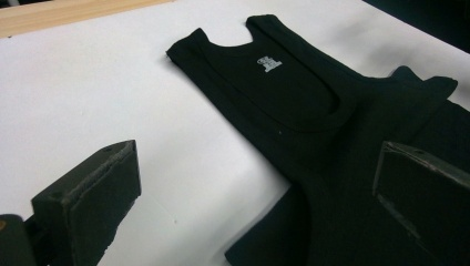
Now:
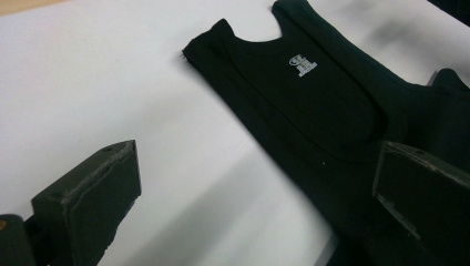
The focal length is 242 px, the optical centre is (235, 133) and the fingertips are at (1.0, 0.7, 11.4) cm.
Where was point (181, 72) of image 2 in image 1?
[165, 69]
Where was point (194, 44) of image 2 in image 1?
[175, 47]
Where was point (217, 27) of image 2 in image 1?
[195, 34]
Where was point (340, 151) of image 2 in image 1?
[296, 124]
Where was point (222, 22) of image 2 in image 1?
[198, 31]
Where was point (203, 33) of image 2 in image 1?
[182, 39]
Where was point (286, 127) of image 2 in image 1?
[250, 107]
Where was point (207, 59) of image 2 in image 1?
[186, 57]
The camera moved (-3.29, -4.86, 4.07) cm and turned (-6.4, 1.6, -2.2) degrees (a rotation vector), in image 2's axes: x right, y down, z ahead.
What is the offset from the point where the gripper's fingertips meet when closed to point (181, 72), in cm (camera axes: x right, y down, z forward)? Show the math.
Match in image 1: (165, 69)
Lens distortion: small
Without the rotation = (165, 69) rotated by (6.4, -1.6, 2.2) degrees = (158, 35)
Disparity in y = 35 − 72 = -37 px
Pixels from centre = 35 − 133 = -98 px
Depth = (focal length × move down − pixels from centre × move ahead) / disparity = (242 × (-4.86) − (-98) × 4.07) / (-37) = (-1176.12 − (-398.86)) / (-37) = -777.26 / (-37) = 21.0 cm
Right of the camera = (x − centre x) × depth / focal length = (181 − 235) × 21.0 / 242 = -4.7 cm
Down from the camera = (y − centre y) × depth / focal length = (72 − 133) × 21.0 / 242 = -5.3 cm
From the fingertips = (right, down, depth) − fingertips = (-4.7, -5.3, 21.0) − (1.0, 0.7, 11.4) = (-5.7, -6.0, 9.6) cm
Between the fingers? no
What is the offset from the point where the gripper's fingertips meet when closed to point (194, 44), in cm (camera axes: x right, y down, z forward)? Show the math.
Match in image 1: (175, 47)
Lens distortion: small
Without the rotation = (175, 47) rotated by (6.4, -1.6, 2.2) degrees = (169, 12)
Disparity in y = 12 − 44 = -32 px
Pixels from centre = 12 − 133 = -121 px
Depth = (focal length × move down − pixels from centre × move ahead) / disparity = (242 × (-4.86) − (-121) × 4.07) / (-32) = (-1176.12 − (-492.47)) / (-32) = -683.65 / (-32) = 21.4 cm
Right of the camera = (x − centre x) × depth / focal length = (194 − 235) × 21.4 / 242 = -3.6 cm
Down from the camera = (y − centre y) × depth / focal length = (44 − 133) × 21.4 / 242 = -7.9 cm
From the fingertips = (right, down, depth) − fingertips = (-3.6, -7.9, 21.4) − (1.0, 0.7, 11.4) = (-4.6, -8.6, 10.0) cm
Between the fingers? no
